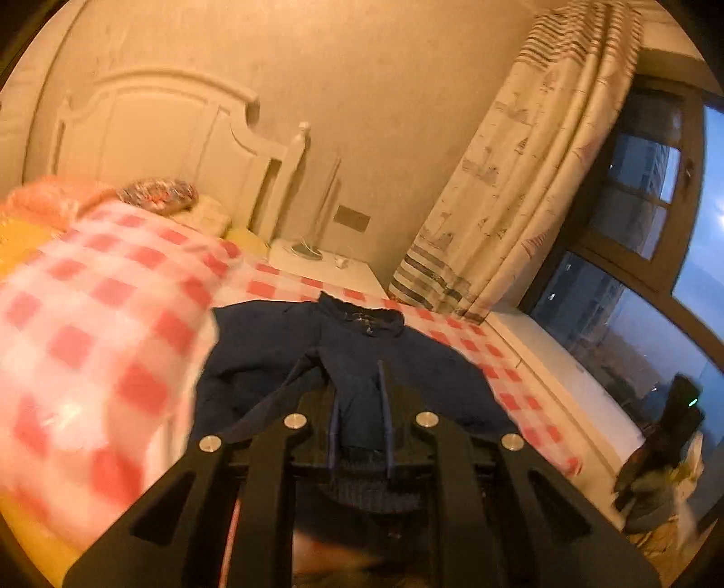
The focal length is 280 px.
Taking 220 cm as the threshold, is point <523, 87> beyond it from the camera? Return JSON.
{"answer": false}

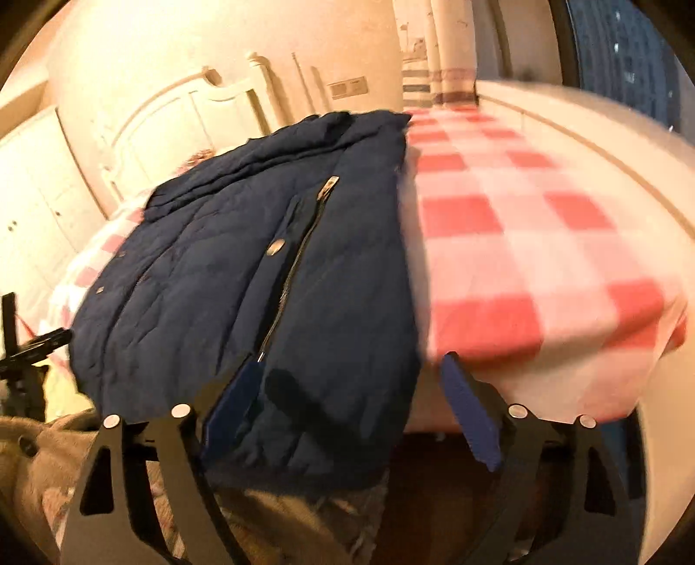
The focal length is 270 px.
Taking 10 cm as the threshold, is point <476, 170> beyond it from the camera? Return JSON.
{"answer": true}

